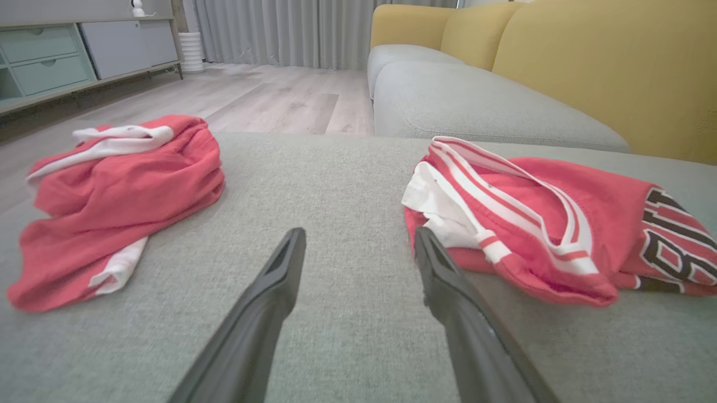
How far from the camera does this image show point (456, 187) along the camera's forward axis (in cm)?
20.1

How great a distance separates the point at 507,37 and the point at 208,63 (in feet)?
10.963

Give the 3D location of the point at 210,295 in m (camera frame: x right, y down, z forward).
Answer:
(-0.092, 0.050, 0.169)

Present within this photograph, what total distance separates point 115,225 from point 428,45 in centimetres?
282.9

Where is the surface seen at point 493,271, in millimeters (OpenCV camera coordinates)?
(92, 39, 186)

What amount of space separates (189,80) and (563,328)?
3067mm

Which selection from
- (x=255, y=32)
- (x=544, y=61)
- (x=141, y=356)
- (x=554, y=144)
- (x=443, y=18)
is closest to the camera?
(x=141, y=356)

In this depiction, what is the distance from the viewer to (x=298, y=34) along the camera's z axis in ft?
10.377

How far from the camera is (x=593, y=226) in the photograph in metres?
0.177

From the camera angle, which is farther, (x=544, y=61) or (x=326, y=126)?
(x=326, y=126)

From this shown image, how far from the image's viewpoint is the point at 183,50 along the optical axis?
2.506m

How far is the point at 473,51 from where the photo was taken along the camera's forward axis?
1.650 metres

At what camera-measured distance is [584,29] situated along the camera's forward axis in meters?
0.827

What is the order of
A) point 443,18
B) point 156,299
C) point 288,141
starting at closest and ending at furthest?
point 156,299, point 288,141, point 443,18

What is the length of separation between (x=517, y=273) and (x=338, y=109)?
1914 millimetres

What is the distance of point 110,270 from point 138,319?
0.036 metres

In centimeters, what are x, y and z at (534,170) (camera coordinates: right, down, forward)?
(14.1, -3.5, 21.9)

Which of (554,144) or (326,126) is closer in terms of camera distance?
(554,144)

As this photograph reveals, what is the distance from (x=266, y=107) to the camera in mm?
1823

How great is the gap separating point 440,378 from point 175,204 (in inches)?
8.50

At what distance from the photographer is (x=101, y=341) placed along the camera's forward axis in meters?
0.145

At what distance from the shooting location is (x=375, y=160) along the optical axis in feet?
1.073
